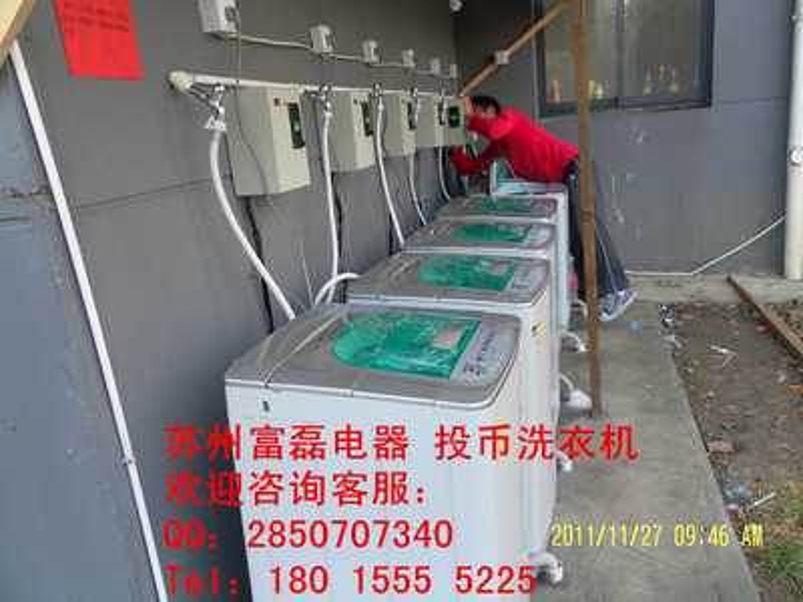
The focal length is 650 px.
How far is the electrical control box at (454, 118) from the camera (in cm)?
419.9
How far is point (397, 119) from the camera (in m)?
3.124
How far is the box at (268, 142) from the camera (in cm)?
197.5
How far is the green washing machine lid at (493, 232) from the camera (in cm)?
271.1
